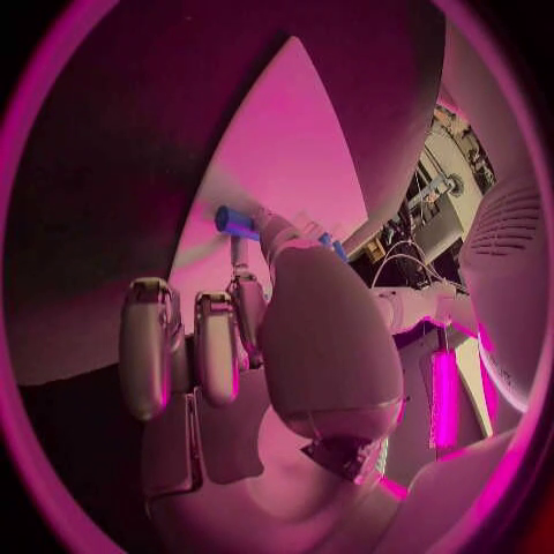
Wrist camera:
1. What depth would a depth sensor at the camera report for the spot at (374, 177)?
1: 30.1cm
2: 17.3cm
3: 9.9cm
4: 5.7cm
2
2. What distance separates the spot at (368, 129) from the camera?
1: 20.8cm
2: 9.8cm
3: 4.6cm
2
3. Give me the range from the camera to the spot at (270, 112).
1: 10.8cm
2: 6.2cm
3: 3.6cm
4: 18.7cm
2
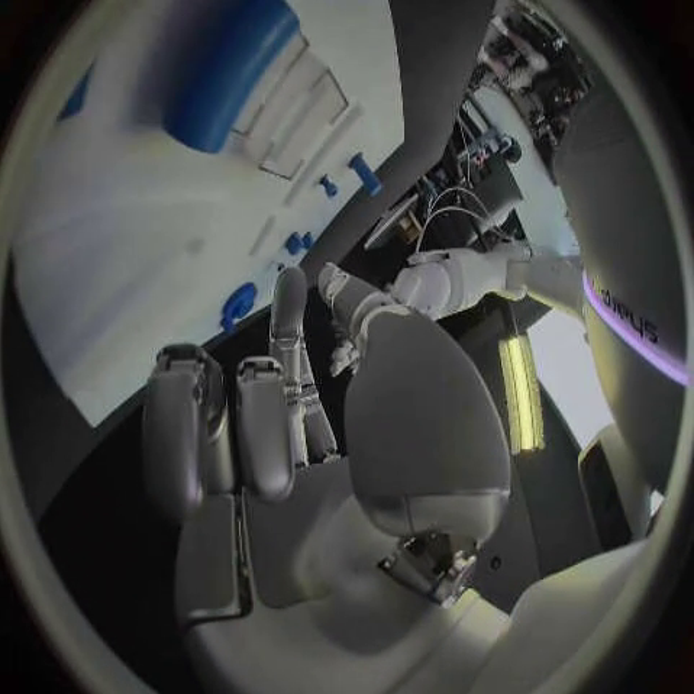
4. What depth would a depth sensor at the camera report for the spot at (470, 180)?
1: 107.9cm
2: 195.8cm
1
5. What distance separates the spot at (165, 338) from the camera?
1: 8.2cm
2: 15.7cm
2
6. Give me the range from the camera to the spot at (257, 242).
1: 8.9cm
2: 89.4cm
3: 41.4cm
4: 19.2cm
4
